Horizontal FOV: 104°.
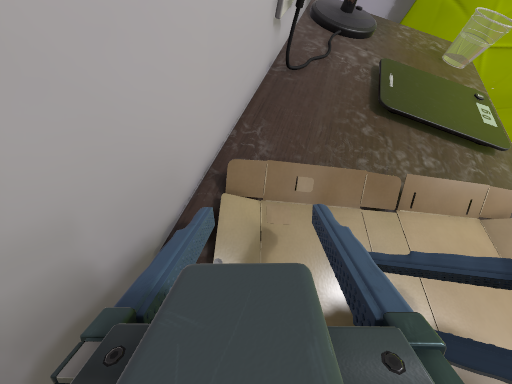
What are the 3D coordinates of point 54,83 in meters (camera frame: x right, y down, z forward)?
(-0.061, -0.033, 0.062)

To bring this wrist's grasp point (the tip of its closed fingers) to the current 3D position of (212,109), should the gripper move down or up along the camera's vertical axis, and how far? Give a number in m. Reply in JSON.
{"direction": "up", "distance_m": 0.095}

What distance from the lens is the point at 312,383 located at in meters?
0.026

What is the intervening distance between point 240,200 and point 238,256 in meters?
0.056

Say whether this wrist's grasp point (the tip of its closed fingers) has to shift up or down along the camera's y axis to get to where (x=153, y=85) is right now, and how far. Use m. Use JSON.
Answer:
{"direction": "up", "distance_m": 0.073}

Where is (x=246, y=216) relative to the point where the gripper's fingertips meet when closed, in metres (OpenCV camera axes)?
(-0.015, 0.006, 0.036)

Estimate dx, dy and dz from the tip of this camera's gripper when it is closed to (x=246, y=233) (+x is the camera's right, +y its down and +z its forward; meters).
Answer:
(-0.014, 0.021, 0.027)

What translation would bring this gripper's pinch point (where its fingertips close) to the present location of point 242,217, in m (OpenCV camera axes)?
(-0.019, 0.006, 0.033)

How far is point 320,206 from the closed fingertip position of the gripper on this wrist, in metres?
0.047

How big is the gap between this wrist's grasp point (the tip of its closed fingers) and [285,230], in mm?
51

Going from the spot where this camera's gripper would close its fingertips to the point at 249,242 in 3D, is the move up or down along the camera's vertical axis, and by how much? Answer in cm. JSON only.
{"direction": "down", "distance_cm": 2.9}

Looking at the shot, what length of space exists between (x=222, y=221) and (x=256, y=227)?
0.035 metres

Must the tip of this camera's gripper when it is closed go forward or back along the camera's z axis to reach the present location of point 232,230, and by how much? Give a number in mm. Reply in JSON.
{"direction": "forward", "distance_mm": 22}

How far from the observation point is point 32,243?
0.073 meters

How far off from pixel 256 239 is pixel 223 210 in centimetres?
4.3

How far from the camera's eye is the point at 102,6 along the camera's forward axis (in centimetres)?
6.6

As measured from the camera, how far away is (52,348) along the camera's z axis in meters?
0.103

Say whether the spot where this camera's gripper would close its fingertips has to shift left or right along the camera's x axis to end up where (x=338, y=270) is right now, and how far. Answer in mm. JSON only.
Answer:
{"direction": "right", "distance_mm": 36}

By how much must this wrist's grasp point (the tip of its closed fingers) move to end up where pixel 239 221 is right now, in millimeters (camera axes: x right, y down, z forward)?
(-21, 10, 30)

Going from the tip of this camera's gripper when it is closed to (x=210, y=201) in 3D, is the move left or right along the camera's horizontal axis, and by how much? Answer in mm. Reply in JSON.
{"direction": "left", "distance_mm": 53}
